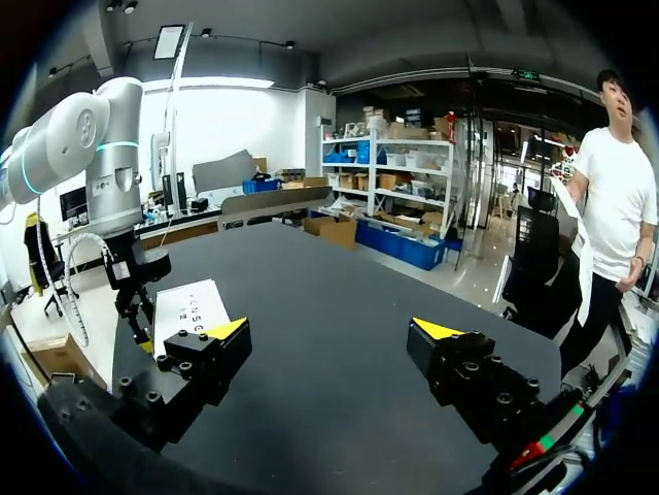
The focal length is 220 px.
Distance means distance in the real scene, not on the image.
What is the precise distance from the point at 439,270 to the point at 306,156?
287.4 centimetres

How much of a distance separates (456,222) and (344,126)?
2.901 m

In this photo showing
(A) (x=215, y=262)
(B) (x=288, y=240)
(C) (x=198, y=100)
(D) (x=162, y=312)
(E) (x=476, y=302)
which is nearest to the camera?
(D) (x=162, y=312)

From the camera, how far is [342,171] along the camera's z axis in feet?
12.226

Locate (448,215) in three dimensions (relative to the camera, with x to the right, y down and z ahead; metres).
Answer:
(1.378, -0.391, 2.283)

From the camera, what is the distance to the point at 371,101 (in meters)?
3.640

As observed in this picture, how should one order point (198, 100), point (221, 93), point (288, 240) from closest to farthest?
point (288, 240) → point (198, 100) → point (221, 93)

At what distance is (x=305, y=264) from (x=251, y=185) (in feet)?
6.594

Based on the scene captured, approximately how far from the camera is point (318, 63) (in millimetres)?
2680

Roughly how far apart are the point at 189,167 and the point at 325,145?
2413 millimetres

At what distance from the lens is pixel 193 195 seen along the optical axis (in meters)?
2.741

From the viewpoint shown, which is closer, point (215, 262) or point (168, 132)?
point (215, 262)

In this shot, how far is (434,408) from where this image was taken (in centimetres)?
20.1

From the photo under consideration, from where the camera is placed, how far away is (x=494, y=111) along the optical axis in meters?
2.764

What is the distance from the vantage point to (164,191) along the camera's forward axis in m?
1.197

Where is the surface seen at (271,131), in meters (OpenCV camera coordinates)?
(-1.053, -2.028, 3.288)

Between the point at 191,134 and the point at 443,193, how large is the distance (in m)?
3.663

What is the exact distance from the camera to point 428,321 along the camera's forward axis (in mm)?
374

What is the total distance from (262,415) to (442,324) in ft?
1.129

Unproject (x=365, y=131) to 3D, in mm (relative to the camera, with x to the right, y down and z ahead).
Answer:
(513, -1799, 2984)

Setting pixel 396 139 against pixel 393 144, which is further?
pixel 393 144

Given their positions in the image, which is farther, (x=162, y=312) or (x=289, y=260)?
(x=289, y=260)

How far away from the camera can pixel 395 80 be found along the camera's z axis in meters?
2.595
